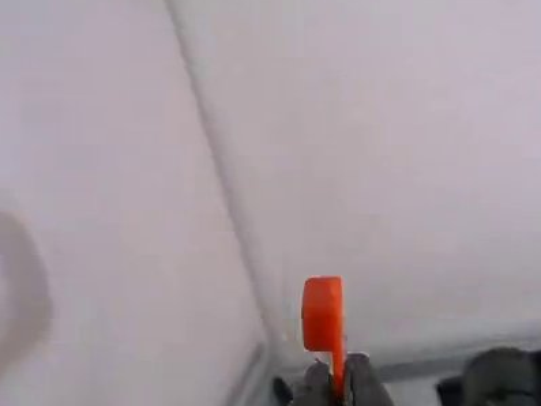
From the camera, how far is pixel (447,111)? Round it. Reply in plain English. 35 inches, roughly.
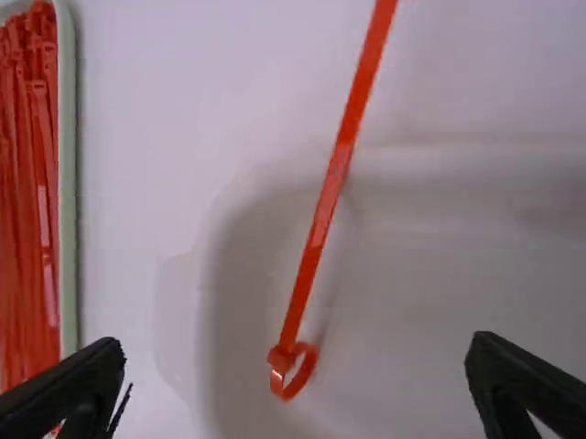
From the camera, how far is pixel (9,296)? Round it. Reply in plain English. 12 inches, roughly.
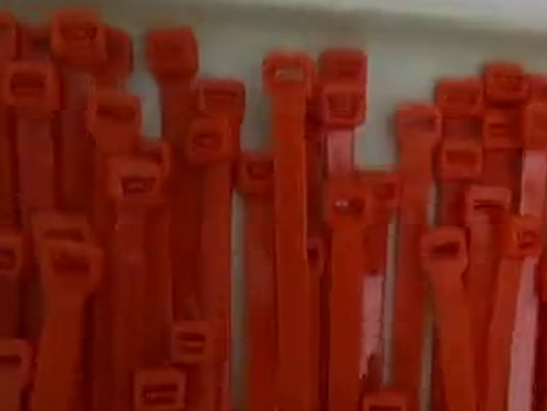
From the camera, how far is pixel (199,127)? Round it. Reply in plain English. 5 inches, roughly.
